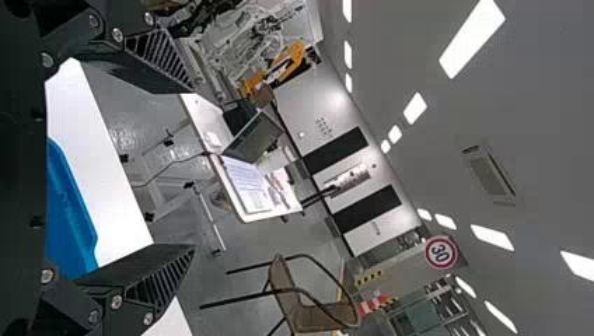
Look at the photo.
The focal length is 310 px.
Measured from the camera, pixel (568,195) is 2.68 metres away.
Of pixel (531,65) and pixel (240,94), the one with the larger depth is pixel (240,94).
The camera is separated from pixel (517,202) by 3.49 metres.
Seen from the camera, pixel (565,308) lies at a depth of 3.80 metres.
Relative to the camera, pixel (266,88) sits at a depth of 4.61 metres.
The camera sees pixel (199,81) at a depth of 3.86 metres.
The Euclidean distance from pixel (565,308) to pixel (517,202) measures 1.62 metres.
